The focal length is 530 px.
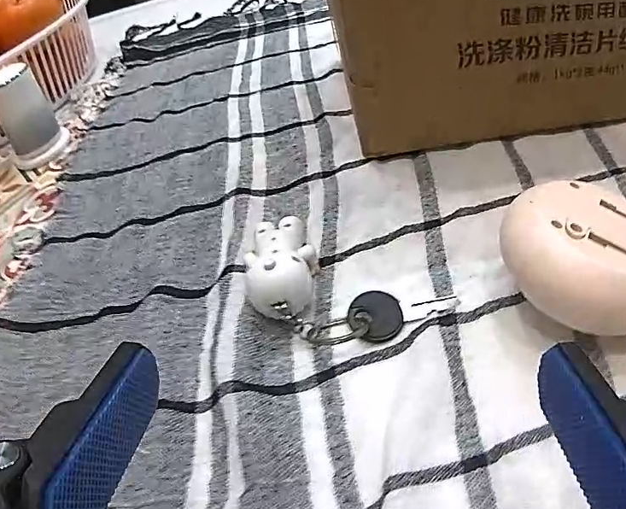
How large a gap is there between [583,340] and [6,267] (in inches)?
11.93

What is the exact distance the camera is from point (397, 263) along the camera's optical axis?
222mm

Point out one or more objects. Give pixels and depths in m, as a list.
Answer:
- small grey cylinder (22, 114): 0.334 m
- key (279, 277): 0.196 m

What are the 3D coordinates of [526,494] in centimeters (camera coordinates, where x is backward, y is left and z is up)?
(-14.1, -6.4, -7.6)

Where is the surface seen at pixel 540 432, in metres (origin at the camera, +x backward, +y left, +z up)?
(-0.154, -0.073, -0.060)

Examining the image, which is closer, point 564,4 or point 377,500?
point 377,500

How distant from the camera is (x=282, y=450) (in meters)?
0.171

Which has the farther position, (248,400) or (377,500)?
(248,400)

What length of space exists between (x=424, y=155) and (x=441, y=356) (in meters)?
0.123

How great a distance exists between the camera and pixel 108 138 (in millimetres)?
349

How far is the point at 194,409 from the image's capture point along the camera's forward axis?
187 millimetres

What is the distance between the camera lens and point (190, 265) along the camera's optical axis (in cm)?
24.6

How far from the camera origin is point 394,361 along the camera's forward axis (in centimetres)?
18.8

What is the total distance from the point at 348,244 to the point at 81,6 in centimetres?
37.7

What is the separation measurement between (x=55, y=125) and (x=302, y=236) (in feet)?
0.817

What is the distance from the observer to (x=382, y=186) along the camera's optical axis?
25.8 cm

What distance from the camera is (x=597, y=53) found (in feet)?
0.739

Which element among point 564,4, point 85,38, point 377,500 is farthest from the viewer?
point 85,38
